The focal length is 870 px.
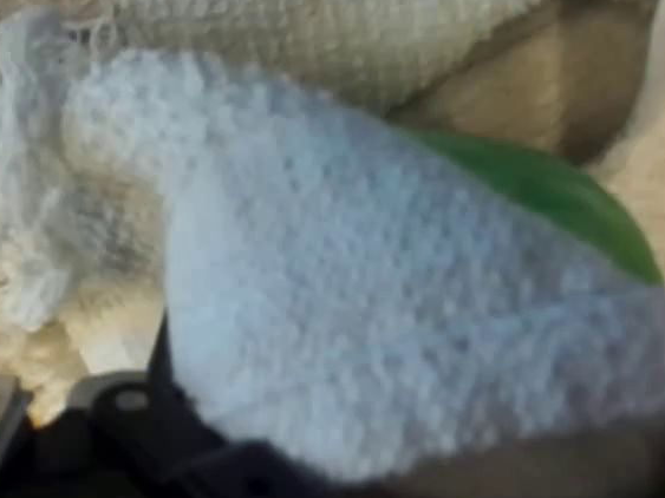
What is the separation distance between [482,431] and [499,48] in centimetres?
10.7

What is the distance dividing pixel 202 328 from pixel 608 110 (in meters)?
0.12

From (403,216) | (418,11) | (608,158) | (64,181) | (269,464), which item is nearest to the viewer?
(269,464)

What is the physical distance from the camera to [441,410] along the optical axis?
107mm

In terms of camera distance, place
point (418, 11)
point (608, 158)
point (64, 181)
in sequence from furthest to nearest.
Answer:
point (608, 158)
point (418, 11)
point (64, 181)

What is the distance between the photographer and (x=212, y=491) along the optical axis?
9.2 cm

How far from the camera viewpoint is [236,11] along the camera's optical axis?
0.17 m

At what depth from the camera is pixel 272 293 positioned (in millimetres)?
117

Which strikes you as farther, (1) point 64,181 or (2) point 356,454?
(1) point 64,181

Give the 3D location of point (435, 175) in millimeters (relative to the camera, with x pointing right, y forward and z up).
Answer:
(15, 127, 11)

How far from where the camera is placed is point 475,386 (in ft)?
0.35

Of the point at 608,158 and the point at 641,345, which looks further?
the point at 608,158

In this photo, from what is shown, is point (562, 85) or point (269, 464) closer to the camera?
point (269, 464)

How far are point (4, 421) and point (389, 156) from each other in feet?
0.21

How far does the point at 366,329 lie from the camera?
11.3 cm

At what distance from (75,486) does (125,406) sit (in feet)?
0.04

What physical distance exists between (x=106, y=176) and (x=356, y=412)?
0.07 metres

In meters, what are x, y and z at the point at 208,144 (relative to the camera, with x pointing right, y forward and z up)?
(-0.020, 0.135, 0.016)

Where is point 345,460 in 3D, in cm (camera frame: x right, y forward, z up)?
(0.1, 10.4, -2.5)

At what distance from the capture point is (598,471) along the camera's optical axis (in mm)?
110

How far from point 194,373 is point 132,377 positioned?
0.01 meters

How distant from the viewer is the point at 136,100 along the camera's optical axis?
0.14 metres

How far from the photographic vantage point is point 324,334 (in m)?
0.11
